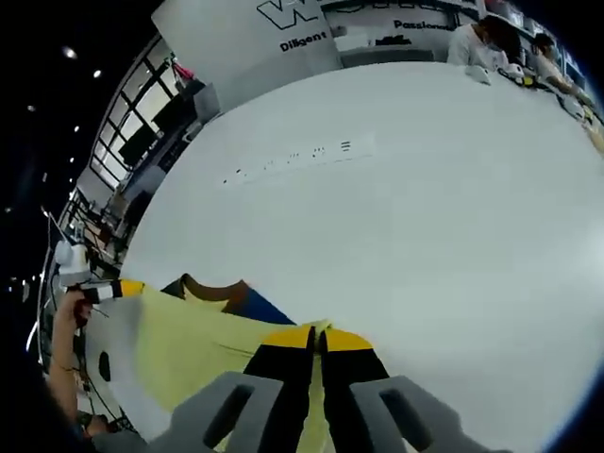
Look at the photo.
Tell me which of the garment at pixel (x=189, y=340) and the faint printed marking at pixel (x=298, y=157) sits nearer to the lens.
garment

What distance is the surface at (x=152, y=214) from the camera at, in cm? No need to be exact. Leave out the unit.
46

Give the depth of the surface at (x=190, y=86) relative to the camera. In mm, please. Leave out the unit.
1430

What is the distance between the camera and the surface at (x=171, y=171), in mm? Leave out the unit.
614

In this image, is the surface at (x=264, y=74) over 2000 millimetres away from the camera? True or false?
False

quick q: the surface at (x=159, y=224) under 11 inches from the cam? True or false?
False

